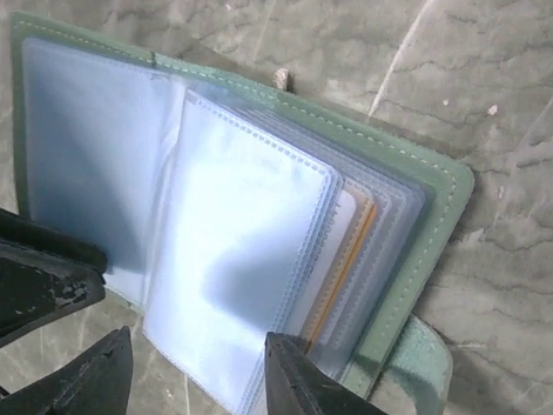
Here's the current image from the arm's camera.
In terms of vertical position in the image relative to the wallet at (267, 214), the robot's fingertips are further down.
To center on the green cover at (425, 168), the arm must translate right.
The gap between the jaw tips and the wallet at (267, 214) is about 4.2 cm.
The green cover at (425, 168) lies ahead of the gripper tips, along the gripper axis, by 1.8 cm.
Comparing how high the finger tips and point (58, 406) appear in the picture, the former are higher.
